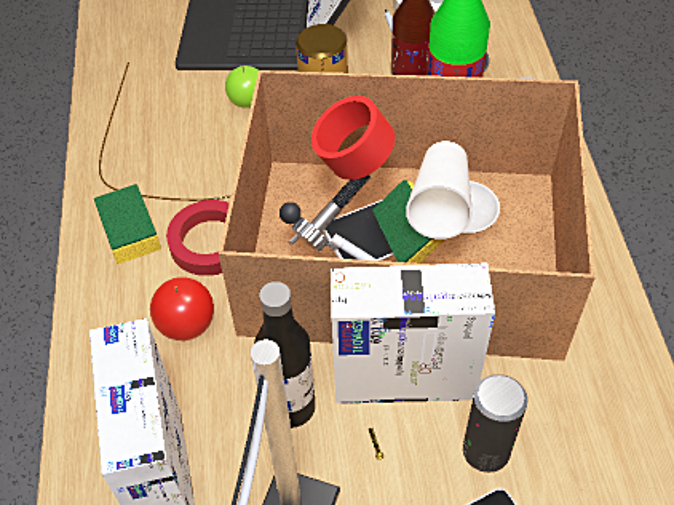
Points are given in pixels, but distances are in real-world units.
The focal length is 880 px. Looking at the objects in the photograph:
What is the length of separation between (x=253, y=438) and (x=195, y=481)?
1.030ft

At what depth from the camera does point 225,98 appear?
1.360 m

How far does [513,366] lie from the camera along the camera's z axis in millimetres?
1060

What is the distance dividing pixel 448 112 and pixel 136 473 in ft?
2.074

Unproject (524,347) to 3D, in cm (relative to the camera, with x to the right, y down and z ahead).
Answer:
(22.1, 11.3, 104.9)

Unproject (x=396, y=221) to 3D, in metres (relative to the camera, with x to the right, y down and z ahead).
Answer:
(0.073, -0.038, 1.090)

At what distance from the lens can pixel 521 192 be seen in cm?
122.3

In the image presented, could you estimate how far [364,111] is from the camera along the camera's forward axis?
43.32 inches

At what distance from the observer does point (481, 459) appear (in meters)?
0.952

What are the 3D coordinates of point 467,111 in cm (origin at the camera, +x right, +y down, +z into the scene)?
(16.8, -18.3, 116.0)

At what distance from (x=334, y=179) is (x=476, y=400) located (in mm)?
462

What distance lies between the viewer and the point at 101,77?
139.8cm

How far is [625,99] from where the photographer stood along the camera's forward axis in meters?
2.621

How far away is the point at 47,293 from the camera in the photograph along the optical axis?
2248 mm

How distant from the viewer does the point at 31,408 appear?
2.043 metres

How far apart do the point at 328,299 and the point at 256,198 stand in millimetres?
216
